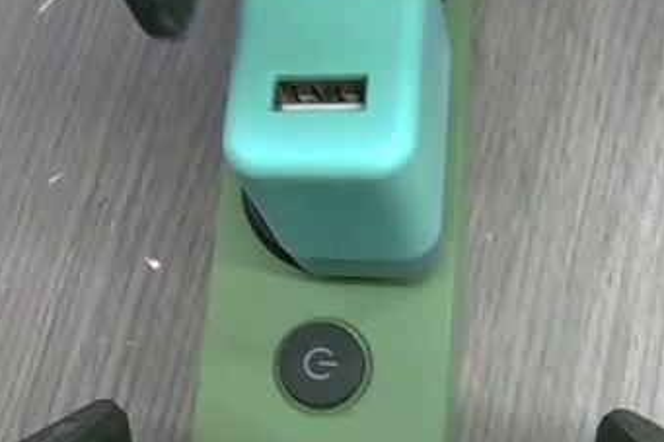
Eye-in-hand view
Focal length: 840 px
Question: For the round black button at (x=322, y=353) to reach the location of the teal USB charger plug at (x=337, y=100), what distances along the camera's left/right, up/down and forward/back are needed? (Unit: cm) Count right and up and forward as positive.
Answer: [0.4, 3.5, -3.5]

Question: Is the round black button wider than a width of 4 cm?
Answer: No.

